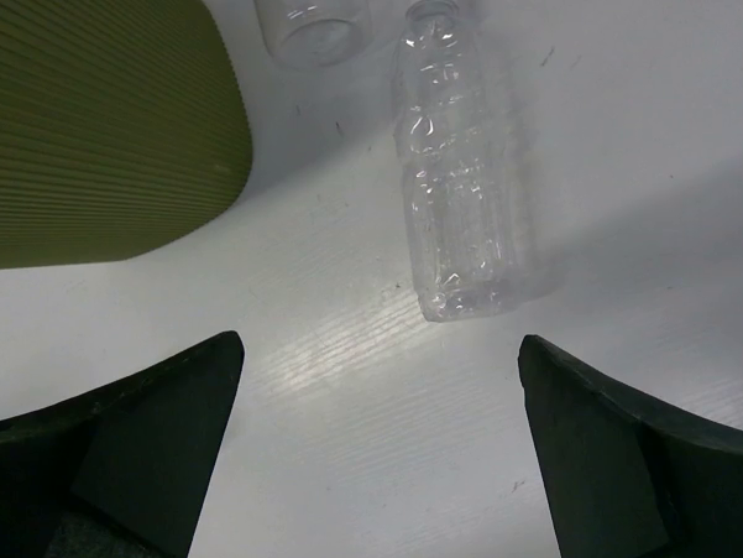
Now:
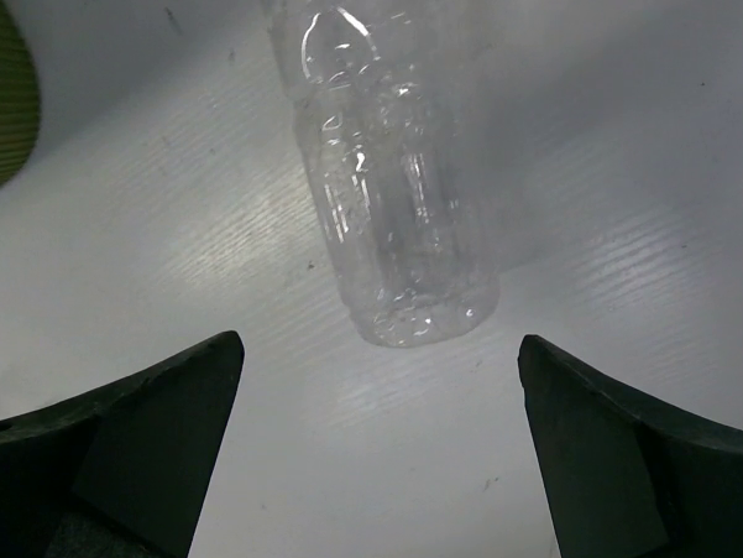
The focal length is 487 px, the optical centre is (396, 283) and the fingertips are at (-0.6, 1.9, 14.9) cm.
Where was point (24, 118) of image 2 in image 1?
[240, 177]
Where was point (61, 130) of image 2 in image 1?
[256, 188]
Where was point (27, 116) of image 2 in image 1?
[242, 176]
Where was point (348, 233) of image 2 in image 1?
[421, 237]
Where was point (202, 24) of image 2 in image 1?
[354, 130]
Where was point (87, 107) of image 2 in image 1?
[275, 174]
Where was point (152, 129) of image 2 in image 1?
[312, 189]
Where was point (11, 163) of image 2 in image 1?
[224, 204]
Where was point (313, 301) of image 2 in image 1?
[394, 309]
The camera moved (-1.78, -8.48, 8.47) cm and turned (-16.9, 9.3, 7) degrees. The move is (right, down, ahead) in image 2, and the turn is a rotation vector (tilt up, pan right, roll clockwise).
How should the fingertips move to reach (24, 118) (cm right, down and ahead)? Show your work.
Match in image 1: (240, 177)
Lens distortion: small
Corrected for the turn = (240, 177) rotated by (16.9, -9.3, -7) degrees = (97, 26)
Disparity in y = 26 - 118 = -92 px
Pixels from centre = 26 - 283 = -257 px
Depth = (focal length * move down - pixels from centre * move ahead) / disparity = (487 * (-8.48) - (-257) * 8.47) / (-92) = (-4129.76 - (-2176.79)) / (-92) = -1952.97 / (-92) = 21.2 cm
Right of the camera: about -16.5 cm
Down from the camera: about -7.3 cm
Offset = (right, down, depth) - fingertips = (-16.5, -7.3, 21.2) - (-0.6, 1.9, 14.9) = (-15.9, -9.2, 6.3) cm
Would the fingertips close on that exact spot? no
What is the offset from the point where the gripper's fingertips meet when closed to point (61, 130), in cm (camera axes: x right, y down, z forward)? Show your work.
Match in image 1: (256, 188)
Lens distortion: small
Corrected for the turn = (256, 188) rotated by (16.9, -9.3, -7) degrees = (121, 39)
Disparity in y = 39 - 130 = -91 px
Pixels from centre = 39 - 283 = -244 px
Depth = (focal length * move down - pixels from centre * move ahead) / disparity = (487 * (-8.48) - (-244) * 8.47) / (-91) = (-4129.76 - (-2066.68)) / (-91) = -2063.08 / (-91) = 22.7 cm
Right of the camera: about -15.9 cm
Down from the camera: about -7.2 cm
Offset = (right, down, depth) - fingertips = (-15.9, -7.2, 22.7) - (-0.6, 1.9, 14.9) = (-15.3, -9.1, 7.8) cm
Would the fingertips close on that exact spot? no
